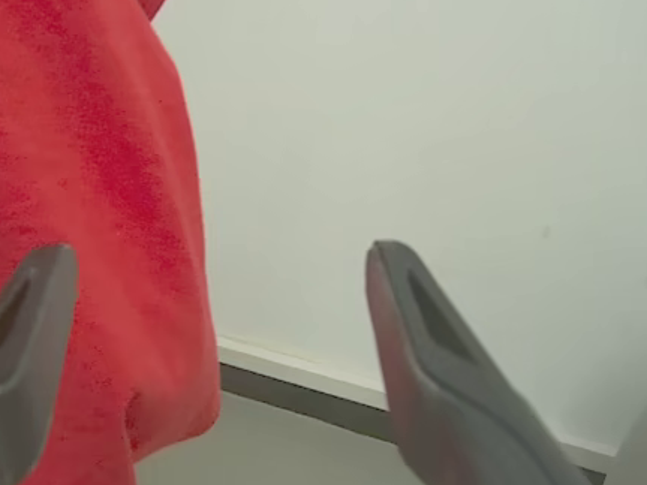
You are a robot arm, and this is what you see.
Prompt: What's the depth of the spot at (327, 355) in this frame (centimeters)? Answer in JSON.
Response: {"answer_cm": 76.8}

Prompt: Could you check if the spot at (520, 165) is closer to the camera than 30 centimetres? Answer in JSON.
Response: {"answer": false}

Prompt: Does the spot at (643, 180) or the spot at (282, 442) sit farther from the camera? Answer in JSON.
Response: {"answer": "spot at (282, 442)"}

Prompt: How far into the scene is the spot at (469, 469), counting from the camera (centimeters)? Answer in JSON.
Response: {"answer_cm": 7.4}

Prompt: What's the depth to the spot at (208, 116) (centimeters)? Answer in JSON.
Response: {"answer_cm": 68.8}

Prompt: what is distance of the spot at (286, 183) to the camera
Answer in centimeters. Answer in JSON.
Response: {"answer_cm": 69.4}

